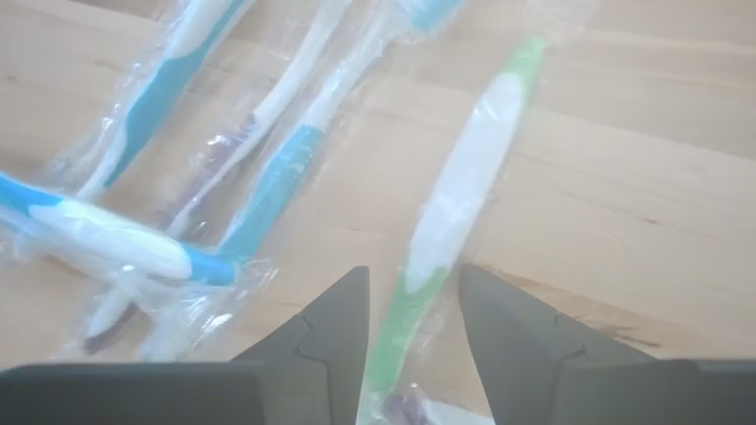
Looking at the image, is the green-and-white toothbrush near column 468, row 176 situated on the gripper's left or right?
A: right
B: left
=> A
